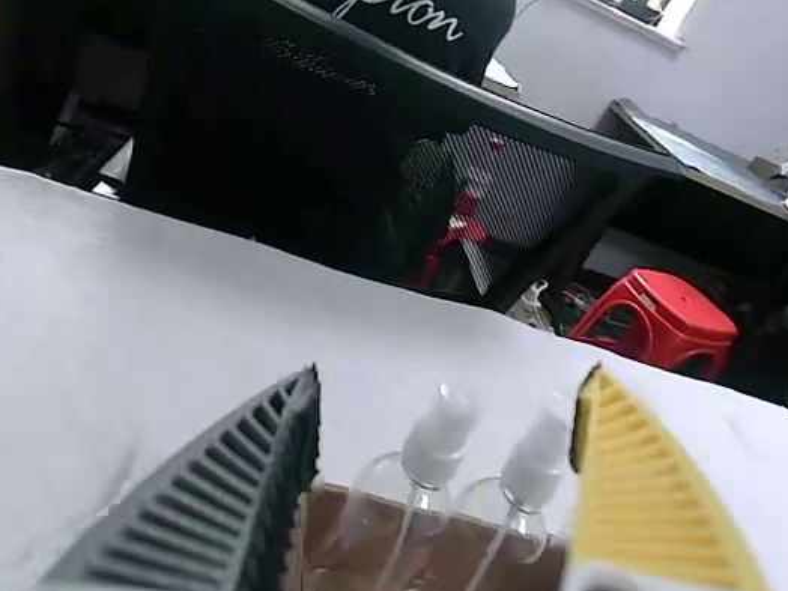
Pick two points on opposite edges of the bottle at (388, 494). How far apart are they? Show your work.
Physical size ≈ 4.1 cm
Opposite edges: (358, 478), (442, 523)
Size in pixels = sqrt((442 - 358)^2 + (523 - 478)^2) = 95 px
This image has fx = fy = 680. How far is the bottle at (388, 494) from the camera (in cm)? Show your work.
Depth = focal length * physical size / size in pixels = 680 * 4.1 / 95 = 29.3 cm
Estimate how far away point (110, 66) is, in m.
1.981
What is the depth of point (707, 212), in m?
2.148
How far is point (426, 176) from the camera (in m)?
0.595
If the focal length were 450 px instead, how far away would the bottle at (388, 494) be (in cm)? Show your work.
Depth = focal length * physical size / size in pixels = 450 * 4.1 / 95 = 19.4 cm
